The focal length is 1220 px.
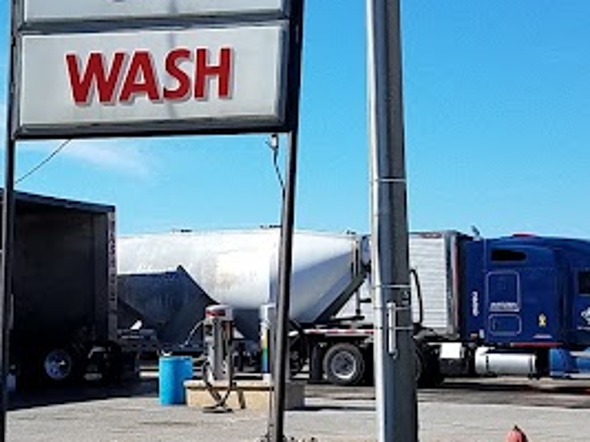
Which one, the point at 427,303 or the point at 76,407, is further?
the point at 427,303

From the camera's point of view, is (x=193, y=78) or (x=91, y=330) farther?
(x=91, y=330)

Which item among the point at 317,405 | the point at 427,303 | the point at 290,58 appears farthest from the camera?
the point at 427,303

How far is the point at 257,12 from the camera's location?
36.6 ft

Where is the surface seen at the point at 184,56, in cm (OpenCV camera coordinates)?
(-102, -151, 1119)

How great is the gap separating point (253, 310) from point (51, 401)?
845 centimetres

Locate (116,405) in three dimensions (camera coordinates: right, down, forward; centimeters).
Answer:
(-334, 344, 2261)

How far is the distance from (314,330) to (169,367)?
6275 millimetres

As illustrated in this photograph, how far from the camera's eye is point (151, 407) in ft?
72.3

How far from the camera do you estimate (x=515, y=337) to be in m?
26.5

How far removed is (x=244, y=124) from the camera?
36.3ft

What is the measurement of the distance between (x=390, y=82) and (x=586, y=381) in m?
19.8

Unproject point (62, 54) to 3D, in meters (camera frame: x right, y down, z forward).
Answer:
(-2.20, -1.58, 11.43)

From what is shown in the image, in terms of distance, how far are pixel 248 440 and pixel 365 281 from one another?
14.1m

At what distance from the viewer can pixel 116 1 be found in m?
11.4

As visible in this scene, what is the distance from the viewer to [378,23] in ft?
38.4

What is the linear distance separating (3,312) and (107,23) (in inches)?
115

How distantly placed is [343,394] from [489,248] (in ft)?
14.6

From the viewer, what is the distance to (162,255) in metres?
33.1

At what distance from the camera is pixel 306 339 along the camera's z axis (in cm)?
2830

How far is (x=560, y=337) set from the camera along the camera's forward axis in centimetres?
2621

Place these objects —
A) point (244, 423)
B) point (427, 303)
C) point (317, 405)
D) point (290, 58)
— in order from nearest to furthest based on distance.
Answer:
point (290, 58) < point (244, 423) < point (317, 405) < point (427, 303)

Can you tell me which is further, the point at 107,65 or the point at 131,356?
the point at 131,356
